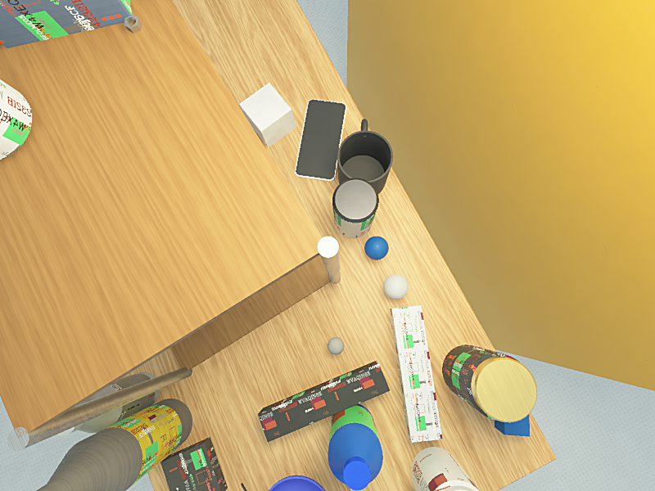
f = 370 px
What is the true 3D distance from the point at (399, 106) to the point at (54, 373) (centimeters)?
=> 101.4
Judging from the image, how far is the jar at (490, 382) from the ball at (376, 248) (centimeters)?
=> 24.6
Would the box at (415, 374) be farther from the viewpoint than the jar at (490, 382)? True or false?
=> True.
which one closer to camera, the bottle at (354, 448) or the ball at (376, 248)?
=> bottle
For this image, is the point at (363, 421) less than 90 centimeters away from the camera? True or false?
=> True.
Tell me the distance from the viewpoint to the point at (54, 373). Give it in centimeters.
=> 29.9
How far off is the point at (92, 182) from whoever took this picture (centimeters)?
=> 32.6
Of the point at (399, 106) and the point at (328, 403), which lies nearer to the camera?
=> point at (328, 403)
